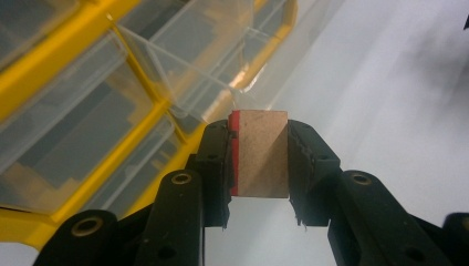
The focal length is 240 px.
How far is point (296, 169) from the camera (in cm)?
8.4
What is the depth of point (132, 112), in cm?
19.1
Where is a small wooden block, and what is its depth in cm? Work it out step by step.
Position in the image: (262, 130)
Opposite edges: (261, 110), (262, 196)
Span in the image = √((262 - 261)² + (196 - 110)²) = 86 px
True span ≈ 3.3 cm
Distance = focal length · true span / span in the image = 240 · 3.3 / 86 = 9.2 cm
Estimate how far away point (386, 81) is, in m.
0.35
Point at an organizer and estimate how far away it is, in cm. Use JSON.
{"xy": [72, 123], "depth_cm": 15.2}
